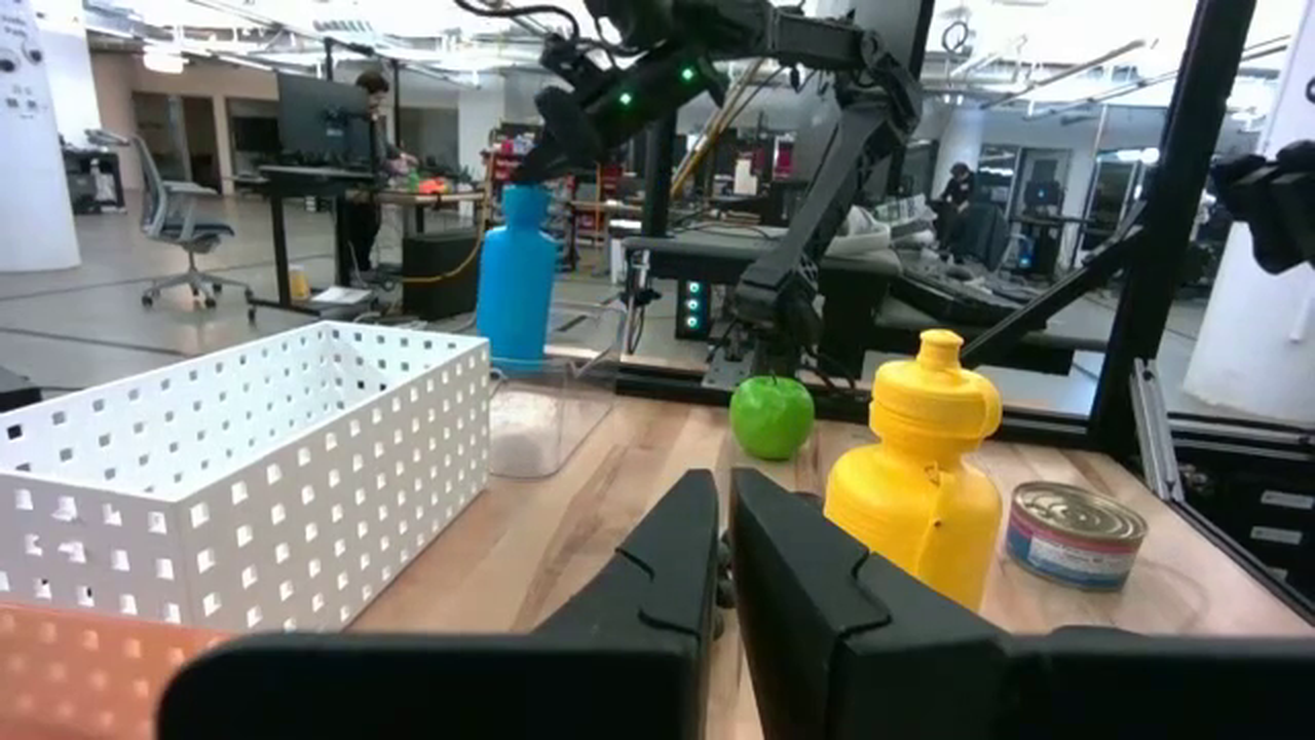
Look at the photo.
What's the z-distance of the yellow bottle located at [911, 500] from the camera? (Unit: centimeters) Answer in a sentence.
From the lens, the yellow bottle located at [911, 500] is about 26.3 centimeters away.
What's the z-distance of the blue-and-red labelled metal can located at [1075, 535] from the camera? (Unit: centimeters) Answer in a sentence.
From the lens, the blue-and-red labelled metal can located at [1075, 535] is about 44.5 centimeters away.
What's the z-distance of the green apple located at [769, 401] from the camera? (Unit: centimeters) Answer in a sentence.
From the lens, the green apple located at [769, 401] is about 61.4 centimeters away.
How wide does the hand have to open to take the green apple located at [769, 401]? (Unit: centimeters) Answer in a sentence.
In reality, the green apple located at [769, 401] is 7.6 centimeters wide.
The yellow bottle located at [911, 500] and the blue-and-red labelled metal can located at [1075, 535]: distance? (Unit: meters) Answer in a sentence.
From the yellow bottle located at [911, 500] to the blue-and-red labelled metal can located at [1075, 535] it is 0.262 meters.
